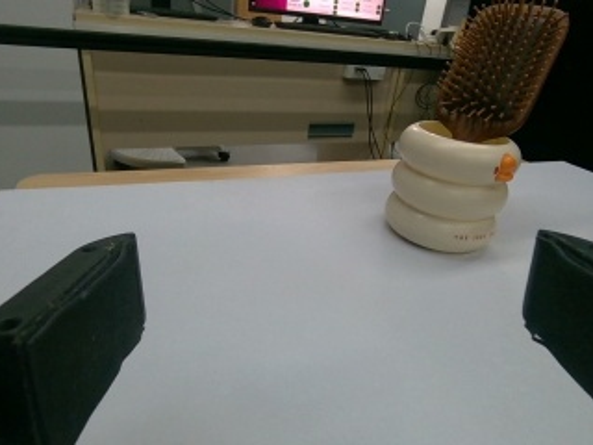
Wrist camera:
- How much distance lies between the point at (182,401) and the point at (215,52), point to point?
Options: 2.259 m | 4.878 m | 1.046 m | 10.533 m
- 1.046 m
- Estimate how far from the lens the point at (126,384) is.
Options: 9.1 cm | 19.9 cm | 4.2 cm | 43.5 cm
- 19.9 cm
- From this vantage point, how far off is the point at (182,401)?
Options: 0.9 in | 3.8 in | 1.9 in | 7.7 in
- 7.7 in
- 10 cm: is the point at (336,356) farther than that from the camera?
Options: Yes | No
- Yes
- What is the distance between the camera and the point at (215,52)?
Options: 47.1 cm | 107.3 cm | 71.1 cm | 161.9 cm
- 107.3 cm
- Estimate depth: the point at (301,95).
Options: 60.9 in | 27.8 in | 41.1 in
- 60.9 in
